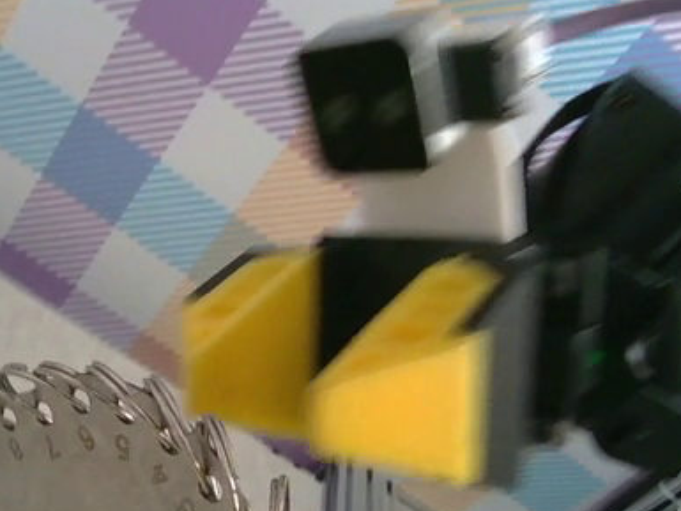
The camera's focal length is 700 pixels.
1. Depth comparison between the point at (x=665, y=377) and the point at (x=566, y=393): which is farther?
The point at (x=665, y=377).
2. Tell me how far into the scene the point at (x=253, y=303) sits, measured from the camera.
0.180 m.
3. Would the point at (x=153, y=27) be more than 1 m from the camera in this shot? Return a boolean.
False
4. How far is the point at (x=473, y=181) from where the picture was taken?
0.213 m.
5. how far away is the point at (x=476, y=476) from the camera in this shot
0.151 m.
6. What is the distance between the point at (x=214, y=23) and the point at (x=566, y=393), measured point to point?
0.507 m.
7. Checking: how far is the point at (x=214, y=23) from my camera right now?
0.610 m.
